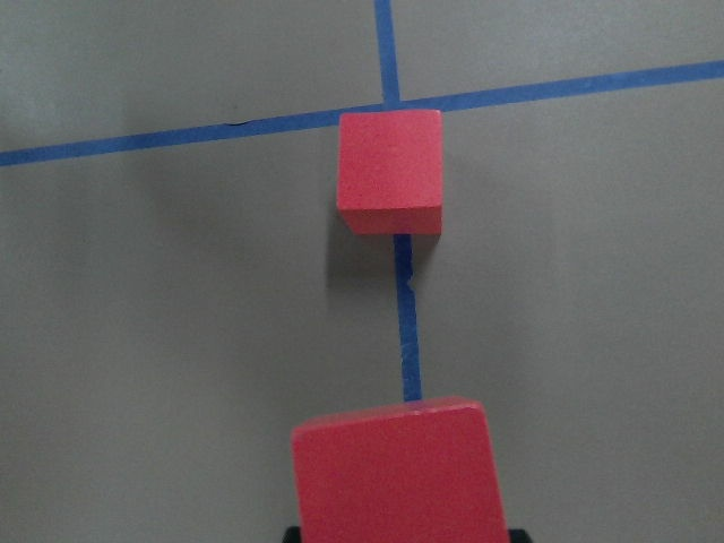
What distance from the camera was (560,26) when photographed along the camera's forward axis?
11.78 inches

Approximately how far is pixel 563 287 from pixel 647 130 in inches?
3.85

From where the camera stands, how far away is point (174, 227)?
1.046 ft

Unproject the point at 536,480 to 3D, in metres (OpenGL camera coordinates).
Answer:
(0.088, -0.106, -0.263)

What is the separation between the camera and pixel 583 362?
26.9 centimetres

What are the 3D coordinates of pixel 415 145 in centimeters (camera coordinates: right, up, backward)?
(2.6, 6.0, -25.1)

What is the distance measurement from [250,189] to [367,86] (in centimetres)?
9.3

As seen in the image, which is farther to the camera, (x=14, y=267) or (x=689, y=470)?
(x=14, y=267)

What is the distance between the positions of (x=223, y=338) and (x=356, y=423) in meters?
0.181

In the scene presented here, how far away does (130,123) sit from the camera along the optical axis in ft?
1.101

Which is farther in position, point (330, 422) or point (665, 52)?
point (665, 52)

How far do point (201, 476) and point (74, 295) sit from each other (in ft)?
0.450

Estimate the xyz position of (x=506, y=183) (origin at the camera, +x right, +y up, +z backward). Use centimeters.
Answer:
(8.0, 4.8, -29.0)

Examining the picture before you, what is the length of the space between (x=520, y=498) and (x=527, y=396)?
0.051 meters

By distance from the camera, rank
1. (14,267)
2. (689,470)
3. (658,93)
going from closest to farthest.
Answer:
(689,470), (658,93), (14,267)

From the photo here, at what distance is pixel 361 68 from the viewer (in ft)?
1.034

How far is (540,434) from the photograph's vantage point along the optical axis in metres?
0.266

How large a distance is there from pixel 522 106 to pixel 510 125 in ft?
0.041

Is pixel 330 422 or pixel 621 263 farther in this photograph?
pixel 621 263

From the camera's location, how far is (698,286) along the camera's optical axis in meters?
0.266

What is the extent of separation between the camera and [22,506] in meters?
0.306

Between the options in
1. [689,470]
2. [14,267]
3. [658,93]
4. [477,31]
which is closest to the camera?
[689,470]

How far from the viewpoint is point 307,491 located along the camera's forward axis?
5.40 inches
